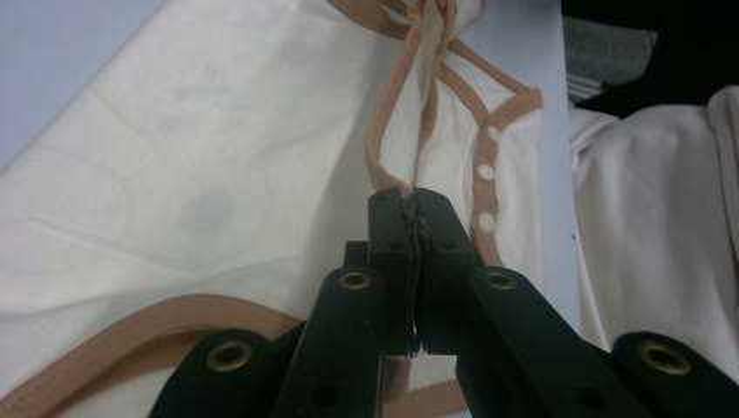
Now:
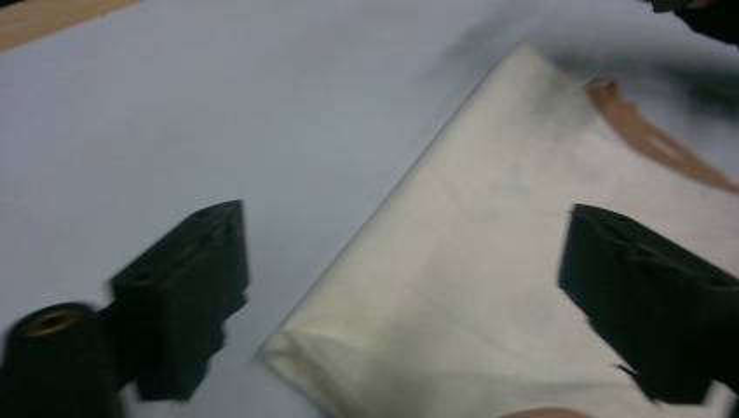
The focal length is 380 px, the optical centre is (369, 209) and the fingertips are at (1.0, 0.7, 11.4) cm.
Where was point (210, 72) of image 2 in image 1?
out of view
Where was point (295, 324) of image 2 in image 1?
out of view
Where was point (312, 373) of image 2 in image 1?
out of view
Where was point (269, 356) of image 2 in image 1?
out of view
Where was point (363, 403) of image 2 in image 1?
out of view
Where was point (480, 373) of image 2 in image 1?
[132, 291]
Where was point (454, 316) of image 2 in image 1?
[105, 241]
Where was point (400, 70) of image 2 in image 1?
out of view
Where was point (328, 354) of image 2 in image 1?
out of view
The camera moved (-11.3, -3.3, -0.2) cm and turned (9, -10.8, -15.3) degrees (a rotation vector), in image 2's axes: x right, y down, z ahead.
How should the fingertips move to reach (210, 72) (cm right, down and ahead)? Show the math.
In image 1: out of view, so can't triangulate
Estimated depth ≈ 24.8 cm
Right of the camera = (x - centre x) * depth / focal length = (210 - 369) * 24.8 / 380 = -10.4 cm
Down from the camera = (y - centre y) * depth / focal length = (72 - 209) * 24.8 / 380 = -8.9 cm
Offset = (right, down, depth) - fingertips = (-10.4, -8.9, 24.8) - (1.0, 0.7, 11.4) = (-11.4, -9.6, 13.4) cm
Between the fingers? no
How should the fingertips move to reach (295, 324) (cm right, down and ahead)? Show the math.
In image 1: out of view, so can't triangulate
Estimated depth ≈ 15.2 cm
Right of the camera = (x - centre x) * depth / focal length = (295 - 369) * 15.2 / 380 = -3.0 cm
Down from the camera = (y - centre y) * depth / focal length = (324 - 209) * 15.2 / 380 = 4.6 cm
Offset = (right, down, depth) - fingertips = (-3.0, 4.6, 15.2) - (1.0, 0.7, 11.4) = (-4.0, 3.9, 3.8) cm
Between the fingers? no
